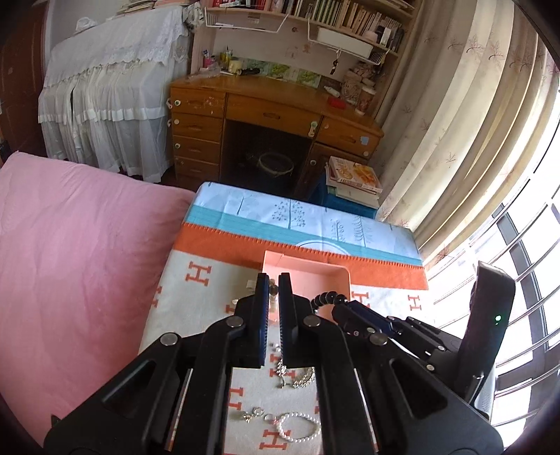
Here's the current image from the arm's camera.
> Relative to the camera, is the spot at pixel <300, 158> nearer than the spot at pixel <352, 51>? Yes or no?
no
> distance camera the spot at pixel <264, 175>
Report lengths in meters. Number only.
1.41
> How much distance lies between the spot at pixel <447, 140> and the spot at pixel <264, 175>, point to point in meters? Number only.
1.11
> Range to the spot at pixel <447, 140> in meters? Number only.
0.53
